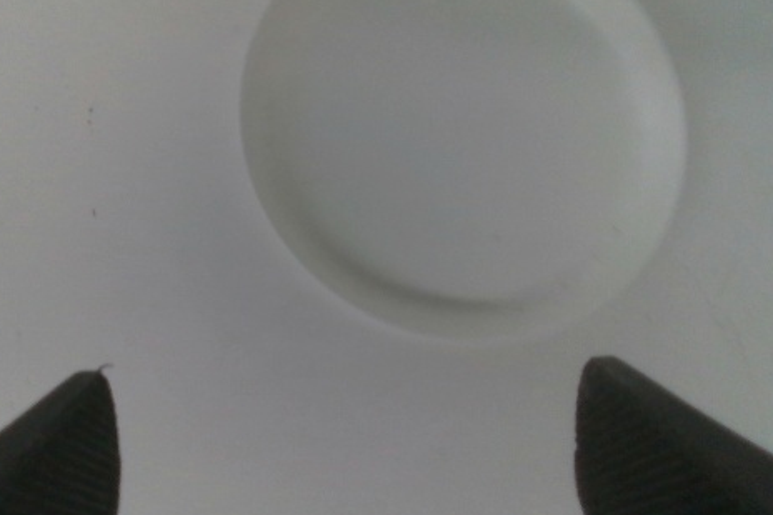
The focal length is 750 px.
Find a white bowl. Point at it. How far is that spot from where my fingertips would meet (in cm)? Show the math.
Where the fingertips would meet: at (346, 423), depth ≈ 11.9 cm
White bowl: at (463, 127), depth ≈ 33.2 cm
Ahead = object depth - fingertip depth = 33.2 - 11.9 = 21.3 cm
Right of the fingertips ≈ 5.9 cm
Down from the fingertips ≈ -7.5 cm
Total distance = √(ahead² + right² + down²) = √(21.3² + 5.9² + (-7.5)²) = 23.3 cm
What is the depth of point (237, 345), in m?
0.302
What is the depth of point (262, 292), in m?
0.307
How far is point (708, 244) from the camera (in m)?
0.329
